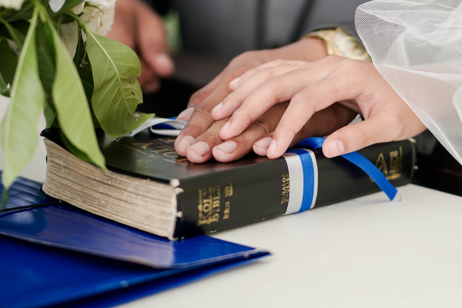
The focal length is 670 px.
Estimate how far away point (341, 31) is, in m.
0.721
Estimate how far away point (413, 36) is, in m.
0.511
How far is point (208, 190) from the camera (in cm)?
42.2
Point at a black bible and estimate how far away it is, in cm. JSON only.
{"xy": [207, 184], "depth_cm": 42.2}
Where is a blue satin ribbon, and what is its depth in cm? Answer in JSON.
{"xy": [354, 161], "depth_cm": 49.9}
